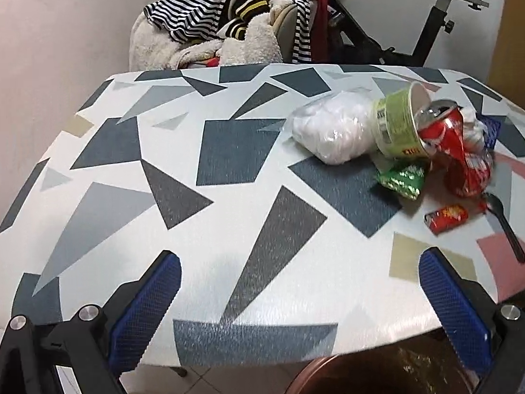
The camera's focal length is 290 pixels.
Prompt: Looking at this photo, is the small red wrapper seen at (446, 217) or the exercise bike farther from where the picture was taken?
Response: exercise bike

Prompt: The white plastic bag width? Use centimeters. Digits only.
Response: 8.6

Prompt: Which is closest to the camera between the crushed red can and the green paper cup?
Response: crushed red can

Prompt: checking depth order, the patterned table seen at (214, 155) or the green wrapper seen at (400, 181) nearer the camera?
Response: green wrapper

